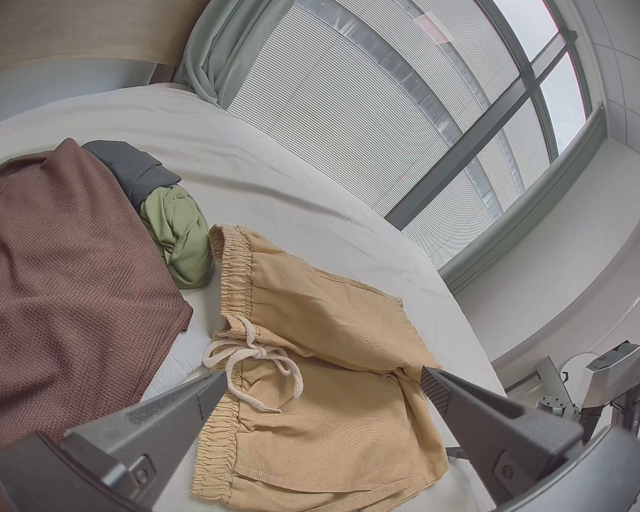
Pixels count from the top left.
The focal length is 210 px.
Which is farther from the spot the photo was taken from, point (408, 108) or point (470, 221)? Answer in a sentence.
Comparing how far point (408, 108) and point (470, 221) are from the camera, the farther is point (470, 221).
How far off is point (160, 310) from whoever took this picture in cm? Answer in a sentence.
The estimated depth of point (160, 310) from the camera is 14.0 centimeters.
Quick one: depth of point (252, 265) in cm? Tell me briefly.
The camera sees point (252, 265) at a depth of 19.7 centimeters.
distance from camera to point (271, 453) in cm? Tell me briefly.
The camera is separated from point (271, 453) by 12.9 centimeters.
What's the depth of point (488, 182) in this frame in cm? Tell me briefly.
The range from the camera to point (488, 182) is 129.3 centimeters.
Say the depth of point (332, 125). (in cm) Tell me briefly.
The image puts point (332, 125) at a depth of 106.7 centimeters.
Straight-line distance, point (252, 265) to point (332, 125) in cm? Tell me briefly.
The Euclidean distance from point (252, 265) to point (332, 125) measures 115.3 centimeters.
